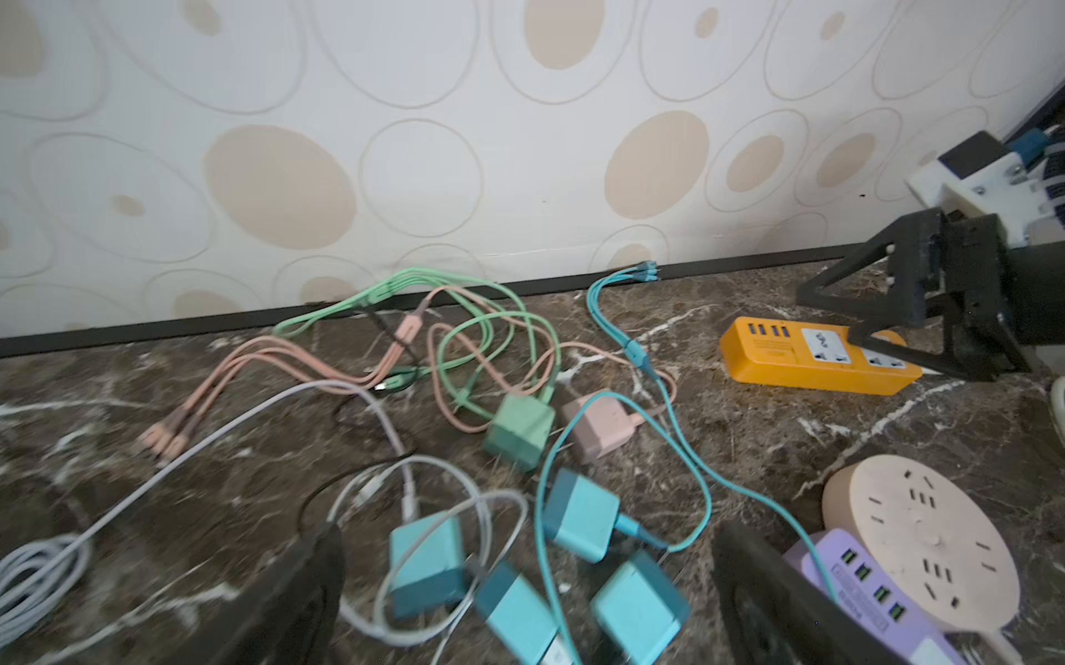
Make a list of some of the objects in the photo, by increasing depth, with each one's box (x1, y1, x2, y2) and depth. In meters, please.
1. teal cube charger: [474, 562, 557, 665]; 0.209 m
2. teal cube charger: [389, 513, 468, 619]; 0.221 m
3. teal cube charger: [592, 551, 691, 665]; 0.221 m
4. white cable: [327, 455, 492, 647]; 0.232 m
5. purple power strip: [784, 529, 967, 665]; 0.233 m
6. teal cube charger: [543, 468, 620, 562]; 0.249 m
7. round beige power strip: [822, 454, 1020, 633]; 0.254 m
8. blue charging cable: [534, 391, 712, 665]; 0.255 m
9. white cable: [354, 386, 419, 524]; 0.266 m
10. teal cube charger: [484, 394, 555, 471]; 0.274 m
11. pink cube charger: [562, 393, 643, 463]; 0.285 m
12. orange power strip: [721, 317, 923, 396]; 0.329 m
13. blue charging cable: [586, 261, 838, 601]; 0.433 m

